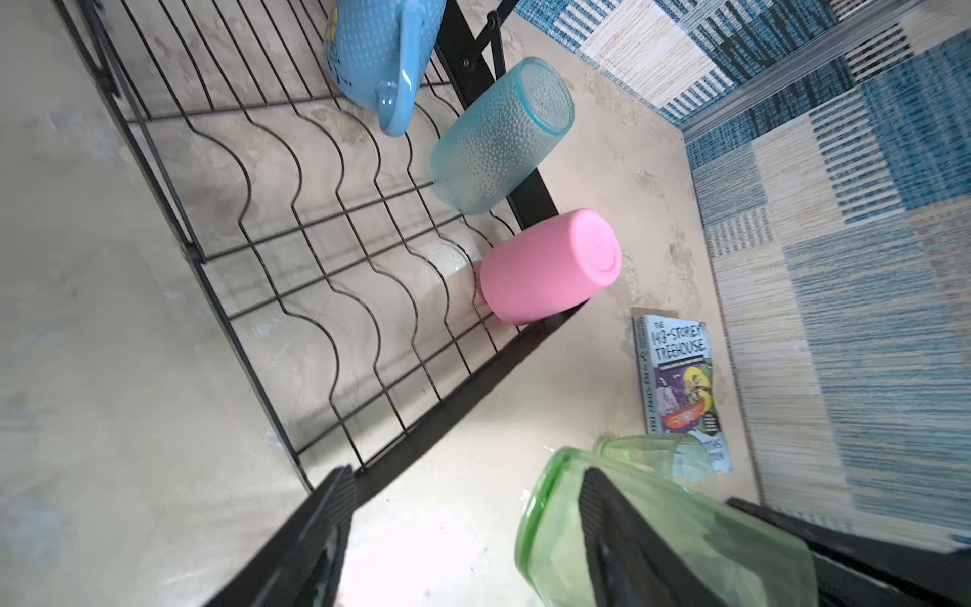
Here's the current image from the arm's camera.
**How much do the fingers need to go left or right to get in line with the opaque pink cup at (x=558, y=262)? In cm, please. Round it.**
My estimate is 7 centimeters right.

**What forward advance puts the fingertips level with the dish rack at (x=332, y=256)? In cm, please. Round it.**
Approximately 18 centimeters.

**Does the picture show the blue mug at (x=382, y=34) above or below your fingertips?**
In the picture, the blue mug at (x=382, y=34) is above the fingertips.

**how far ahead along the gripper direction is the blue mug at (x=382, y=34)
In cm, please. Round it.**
23 centimeters from the fingertips.

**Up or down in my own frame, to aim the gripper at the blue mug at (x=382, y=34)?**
Move up.

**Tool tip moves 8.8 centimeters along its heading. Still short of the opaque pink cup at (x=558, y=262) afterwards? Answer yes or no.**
Yes.

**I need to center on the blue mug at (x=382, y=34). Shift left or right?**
That's left.

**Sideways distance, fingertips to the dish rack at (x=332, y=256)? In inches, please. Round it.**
4 inches left.

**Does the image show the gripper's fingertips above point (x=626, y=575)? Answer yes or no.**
Yes.

